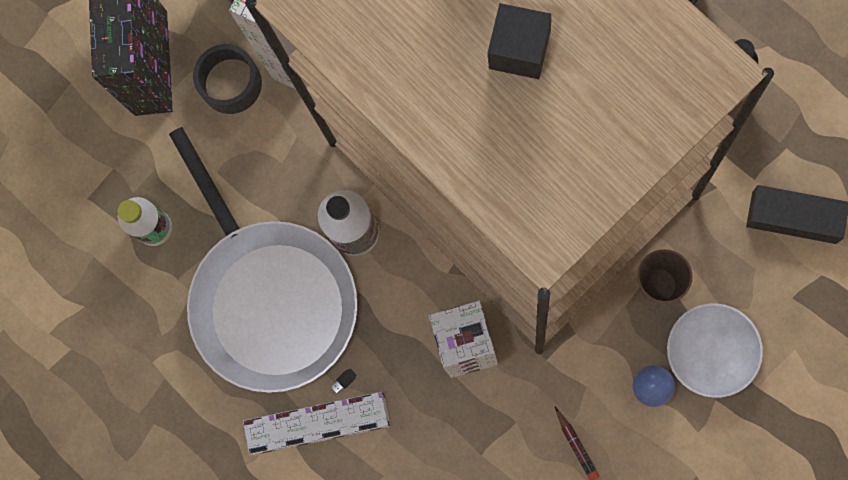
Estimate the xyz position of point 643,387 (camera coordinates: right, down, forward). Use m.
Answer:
(0.295, 0.198, 1.807)

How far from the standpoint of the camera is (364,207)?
5.892 feet

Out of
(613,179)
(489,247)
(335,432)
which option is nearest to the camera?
(613,179)

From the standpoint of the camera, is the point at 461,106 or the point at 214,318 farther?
the point at 214,318

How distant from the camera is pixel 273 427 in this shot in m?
1.849

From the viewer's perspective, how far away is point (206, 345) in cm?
188.5

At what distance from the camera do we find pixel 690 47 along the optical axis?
1.331 m

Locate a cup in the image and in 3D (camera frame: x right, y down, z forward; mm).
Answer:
(664,276), at (336, 51, 1879)

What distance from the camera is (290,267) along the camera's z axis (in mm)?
1922

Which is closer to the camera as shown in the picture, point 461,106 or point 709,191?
point 461,106

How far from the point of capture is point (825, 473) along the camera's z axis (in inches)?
71.66

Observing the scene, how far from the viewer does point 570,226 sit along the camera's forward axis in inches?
51.53

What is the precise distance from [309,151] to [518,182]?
68.8 cm

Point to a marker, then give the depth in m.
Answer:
(577,447), 1.836 m

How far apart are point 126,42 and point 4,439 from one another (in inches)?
23.45

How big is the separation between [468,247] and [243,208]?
15.88 inches

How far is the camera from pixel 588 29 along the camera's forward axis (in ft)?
4.402

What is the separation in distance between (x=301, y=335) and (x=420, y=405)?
0.642 ft

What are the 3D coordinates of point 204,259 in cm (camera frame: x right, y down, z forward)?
(-30.9, 2.7, 189.2)
